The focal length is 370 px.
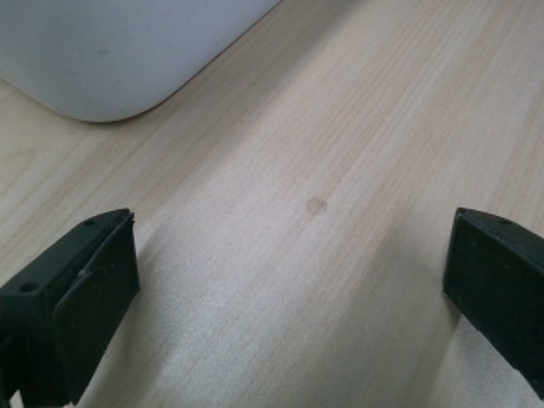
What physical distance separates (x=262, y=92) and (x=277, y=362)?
0.09 m

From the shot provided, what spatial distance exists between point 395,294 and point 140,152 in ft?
0.29

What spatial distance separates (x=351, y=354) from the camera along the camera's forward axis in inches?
3.72

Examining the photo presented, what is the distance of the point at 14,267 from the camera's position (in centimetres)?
9.9

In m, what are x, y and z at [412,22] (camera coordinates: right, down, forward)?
(0.059, -0.077, 0.158)

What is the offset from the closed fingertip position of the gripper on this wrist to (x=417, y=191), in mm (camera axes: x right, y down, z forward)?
(42, -12, 5)

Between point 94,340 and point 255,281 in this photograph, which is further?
point 255,281

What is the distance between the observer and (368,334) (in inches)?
3.83

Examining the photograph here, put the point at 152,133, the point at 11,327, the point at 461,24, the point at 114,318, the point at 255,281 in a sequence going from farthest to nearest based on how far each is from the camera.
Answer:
the point at 461,24 → the point at 152,133 → the point at 255,281 → the point at 114,318 → the point at 11,327

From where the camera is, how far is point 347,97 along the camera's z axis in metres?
0.14

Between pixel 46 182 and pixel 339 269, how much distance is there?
0.09m

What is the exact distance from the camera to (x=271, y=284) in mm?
102

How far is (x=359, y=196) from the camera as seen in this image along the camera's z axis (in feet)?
0.38

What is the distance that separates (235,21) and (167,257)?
9.1cm

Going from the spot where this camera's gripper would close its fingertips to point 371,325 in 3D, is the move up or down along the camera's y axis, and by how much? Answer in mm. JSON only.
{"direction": "down", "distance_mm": 25}

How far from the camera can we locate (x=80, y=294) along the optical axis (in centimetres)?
6.4

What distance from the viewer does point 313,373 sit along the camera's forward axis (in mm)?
92

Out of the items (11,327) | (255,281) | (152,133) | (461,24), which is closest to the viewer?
(11,327)

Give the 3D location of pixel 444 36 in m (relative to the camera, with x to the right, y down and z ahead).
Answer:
(0.071, -0.069, 0.155)

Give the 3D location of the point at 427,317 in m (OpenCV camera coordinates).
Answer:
(0.041, 0.030, 0.100)

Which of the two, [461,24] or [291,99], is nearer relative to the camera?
[291,99]

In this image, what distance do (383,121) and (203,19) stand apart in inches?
2.78

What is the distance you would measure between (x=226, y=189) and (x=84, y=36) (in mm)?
56

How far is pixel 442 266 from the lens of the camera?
0.353 feet

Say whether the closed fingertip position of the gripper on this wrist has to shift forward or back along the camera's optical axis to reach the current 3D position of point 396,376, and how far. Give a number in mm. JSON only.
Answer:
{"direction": "back", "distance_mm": 21}

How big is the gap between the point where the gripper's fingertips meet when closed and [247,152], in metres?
0.03
